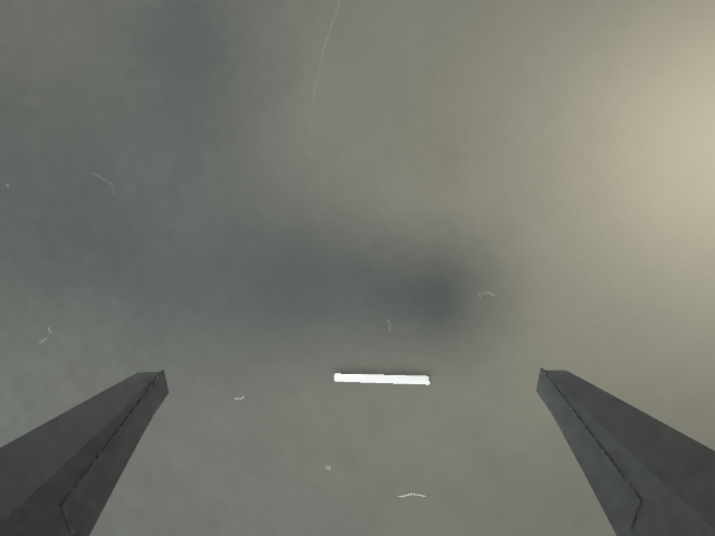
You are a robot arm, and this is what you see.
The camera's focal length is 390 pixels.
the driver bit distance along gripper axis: 5.2 cm.
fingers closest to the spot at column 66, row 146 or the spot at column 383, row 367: The spot at column 383, row 367.
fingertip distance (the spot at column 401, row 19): 9.8 cm.
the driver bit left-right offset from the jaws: Right 1.1 cm.
